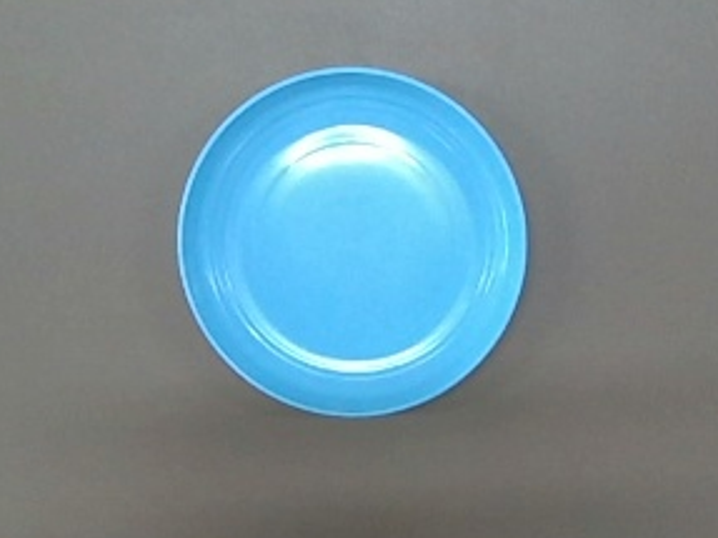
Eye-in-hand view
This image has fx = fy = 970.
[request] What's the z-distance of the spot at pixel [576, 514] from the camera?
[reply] The spot at pixel [576, 514] appears at a camera distance of 58.4 cm.
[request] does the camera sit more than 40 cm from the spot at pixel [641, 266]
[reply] yes
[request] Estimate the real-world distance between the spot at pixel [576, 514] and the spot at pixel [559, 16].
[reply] The spot at pixel [559, 16] lies at a distance from the spot at pixel [576, 514] of about 29.6 cm.
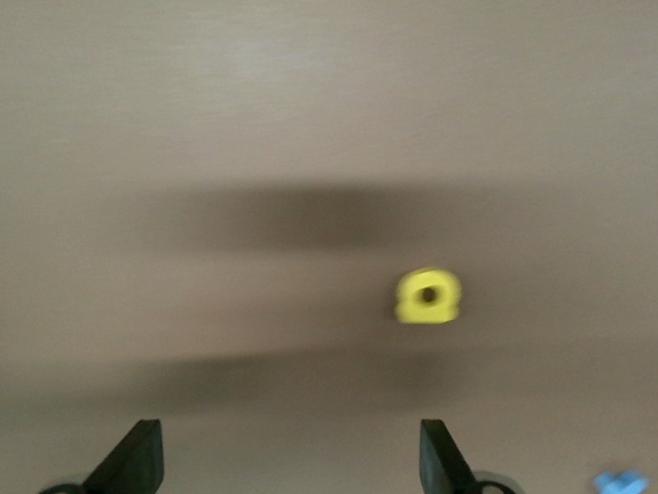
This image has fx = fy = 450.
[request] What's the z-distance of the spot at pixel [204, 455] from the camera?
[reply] The spot at pixel [204, 455] appears at a camera distance of 22.4 cm.
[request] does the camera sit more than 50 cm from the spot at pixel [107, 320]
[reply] no
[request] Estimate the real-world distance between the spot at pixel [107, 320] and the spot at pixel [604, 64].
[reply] The spot at pixel [604, 64] lies at a distance from the spot at pixel [107, 320] of about 24.7 cm.
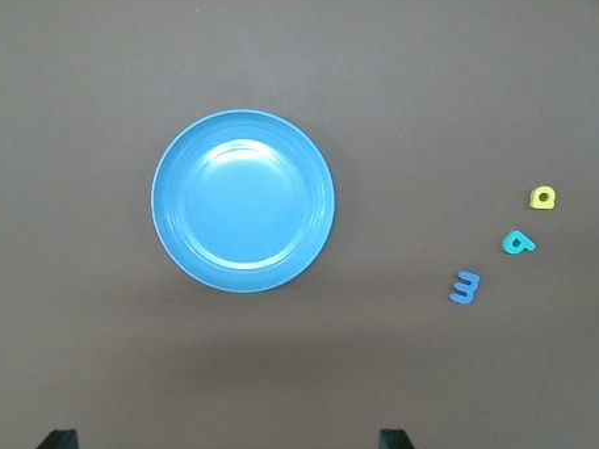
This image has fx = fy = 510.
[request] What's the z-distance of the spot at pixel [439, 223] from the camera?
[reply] The spot at pixel [439, 223] appears at a camera distance of 58.8 cm.
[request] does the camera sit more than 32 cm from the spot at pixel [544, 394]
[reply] yes
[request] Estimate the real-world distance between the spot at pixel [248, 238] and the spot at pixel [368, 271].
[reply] The spot at pixel [368, 271] lies at a distance from the spot at pixel [248, 238] of about 14.2 cm.
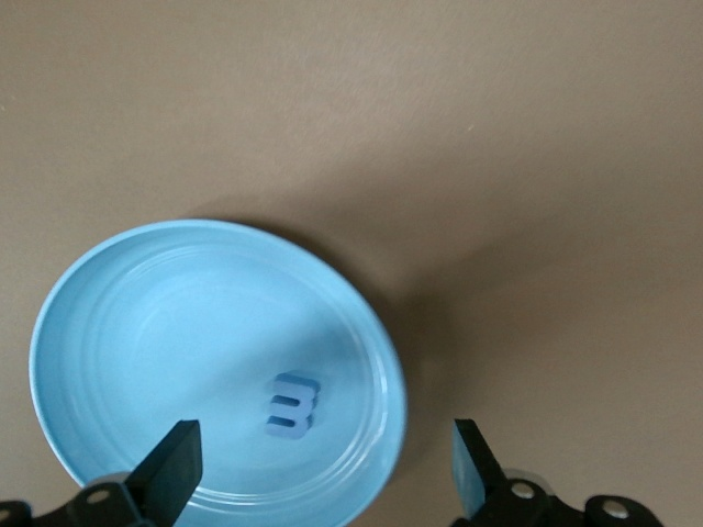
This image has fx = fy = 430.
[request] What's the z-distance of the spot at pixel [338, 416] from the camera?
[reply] The spot at pixel [338, 416] appears at a camera distance of 23.3 cm.
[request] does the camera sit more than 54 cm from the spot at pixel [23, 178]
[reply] no
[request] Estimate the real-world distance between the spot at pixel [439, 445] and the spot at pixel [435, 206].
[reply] The spot at pixel [435, 206] lies at a distance from the spot at pixel [439, 445] of about 13.8 cm.
